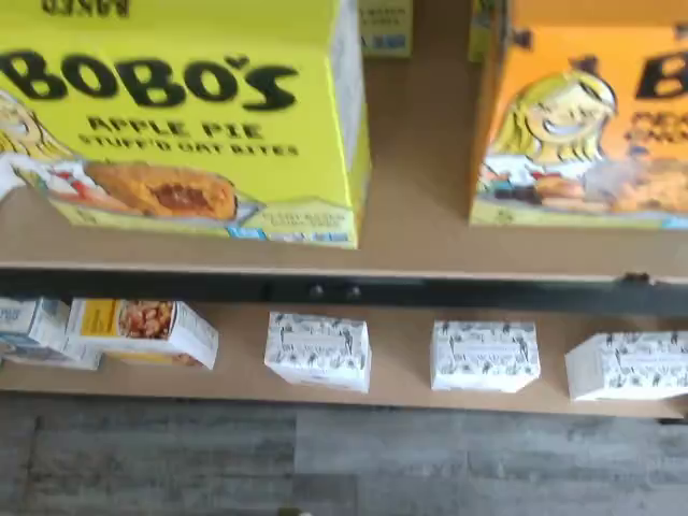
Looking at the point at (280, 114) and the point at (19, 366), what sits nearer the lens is the point at (280, 114).
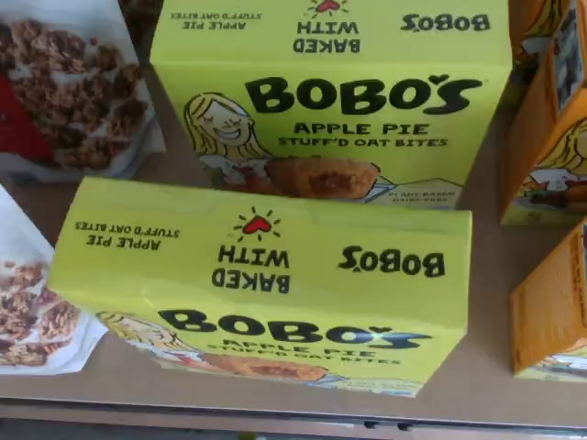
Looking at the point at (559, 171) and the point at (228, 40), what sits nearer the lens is the point at (228, 40).
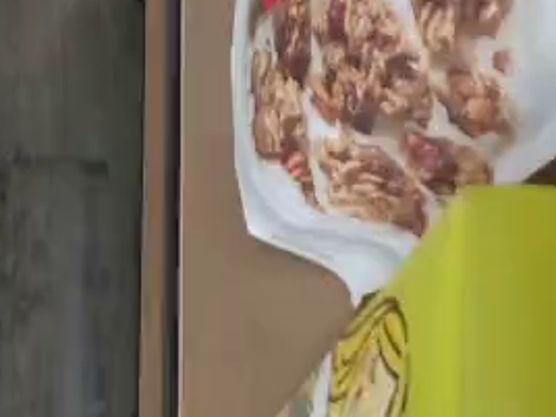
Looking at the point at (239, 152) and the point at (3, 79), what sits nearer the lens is the point at (239, 152).
